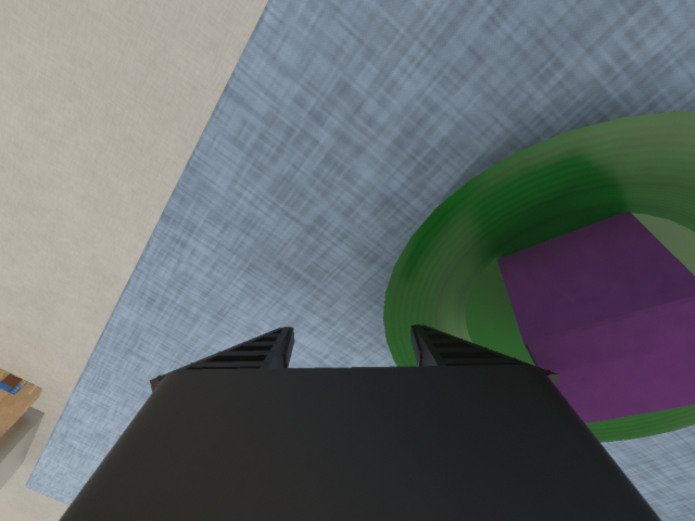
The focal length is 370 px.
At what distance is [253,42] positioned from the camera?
13.9 centimetres

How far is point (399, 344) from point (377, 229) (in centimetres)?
6.4

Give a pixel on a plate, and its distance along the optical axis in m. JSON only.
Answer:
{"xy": [538, 212], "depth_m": 0.151}

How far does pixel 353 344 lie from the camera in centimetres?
22.3

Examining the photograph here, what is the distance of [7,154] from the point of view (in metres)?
1.114

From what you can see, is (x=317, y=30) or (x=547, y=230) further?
(x=547, y=230)

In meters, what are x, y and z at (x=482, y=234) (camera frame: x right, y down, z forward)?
(0.057, -0.011, 0.158)

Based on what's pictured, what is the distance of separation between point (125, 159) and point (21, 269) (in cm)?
74.7

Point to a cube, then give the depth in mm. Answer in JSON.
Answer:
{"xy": [607, 318], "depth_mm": 118}

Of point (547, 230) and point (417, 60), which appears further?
point (547, 230)

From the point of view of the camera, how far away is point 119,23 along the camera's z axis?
863 mm

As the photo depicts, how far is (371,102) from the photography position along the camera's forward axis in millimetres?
144

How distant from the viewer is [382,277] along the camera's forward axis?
0.192 metres

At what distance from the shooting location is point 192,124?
975 millimetres

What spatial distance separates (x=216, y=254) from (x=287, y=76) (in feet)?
0.325

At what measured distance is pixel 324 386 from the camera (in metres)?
0.095

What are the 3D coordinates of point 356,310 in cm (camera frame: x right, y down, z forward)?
(0.5, 2.8, 20.8)

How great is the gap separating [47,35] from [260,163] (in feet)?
3.686

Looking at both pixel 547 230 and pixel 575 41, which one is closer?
pixel 575 41
